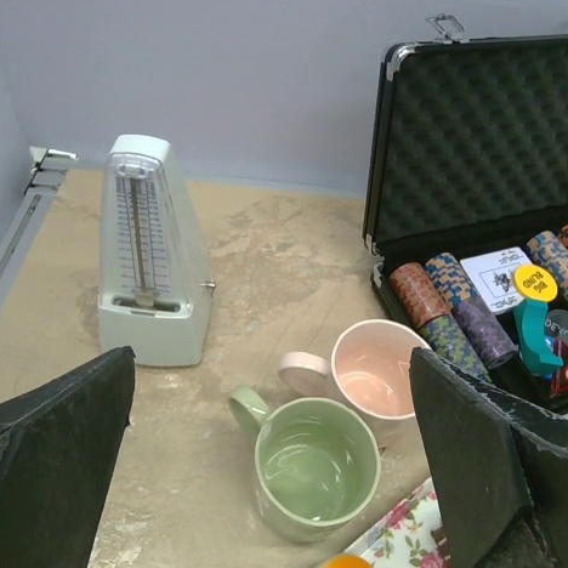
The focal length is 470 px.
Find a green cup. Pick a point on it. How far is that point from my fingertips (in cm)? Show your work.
Where the fingertips would meet: at (270, 358), depth ≈ 14.8 cm
Green cup: at (317, 459), depth ≈ 39.6 cm
Ahead = object depth - fingertip depth = 39.6 - 14.8 = 24.8 cm
Right of the fingertips ≈ 2.6 cm
Down from the fingertips ≈ 12.6 cm
Distance = sqrt(ahead^2 + right^2 + down^2) = sqrt(24.8^2 + 2.6^2 + 12.6^2) = 27.9 cm
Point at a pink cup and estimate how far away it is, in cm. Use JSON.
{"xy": [365, 374], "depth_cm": 44.9}
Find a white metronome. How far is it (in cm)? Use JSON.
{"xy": [158, 285], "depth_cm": 38.8}
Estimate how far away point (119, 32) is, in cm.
50.2
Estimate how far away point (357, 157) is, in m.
0.610
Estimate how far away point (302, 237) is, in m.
0.564
